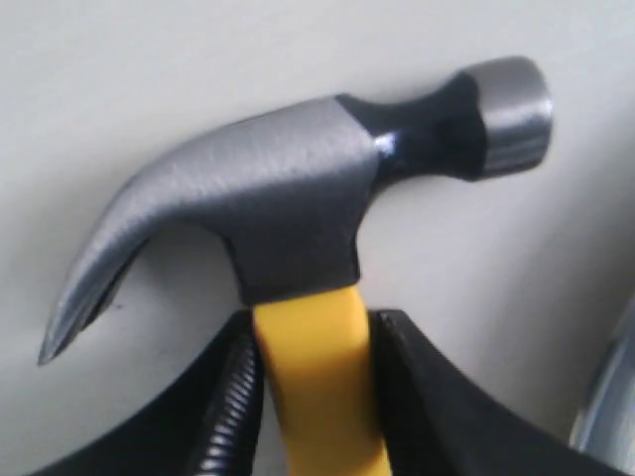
How far away does pixel x=238, y=307 sit from the point where this was shot?
Answer:
12.0 cm
What distance is pixel x=508, y=82 from the camera at?
Answer:
8.5 cm
Pixel x=557, y=146 or pixel x=424, y=148: which one is nearer the camera?
Answer:
Pixel x=424, y=148
What is the depth value of pixel x=79, y=124?
Answer:
11.0 cm
